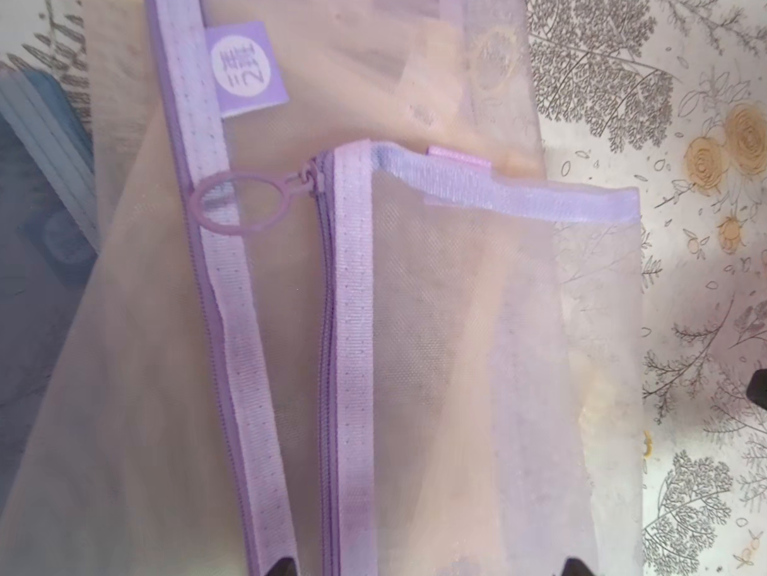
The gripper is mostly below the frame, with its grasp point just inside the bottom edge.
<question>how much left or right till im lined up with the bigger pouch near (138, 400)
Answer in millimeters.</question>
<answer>94 millimeters to the left.</answer>
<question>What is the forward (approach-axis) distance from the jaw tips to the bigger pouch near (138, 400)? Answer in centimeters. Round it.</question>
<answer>5 centimeters.</answer>
